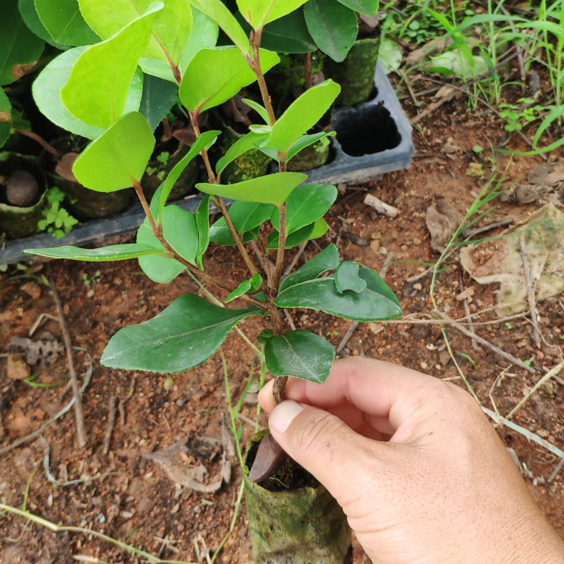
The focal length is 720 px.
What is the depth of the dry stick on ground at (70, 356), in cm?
48.7
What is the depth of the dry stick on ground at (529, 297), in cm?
50.4
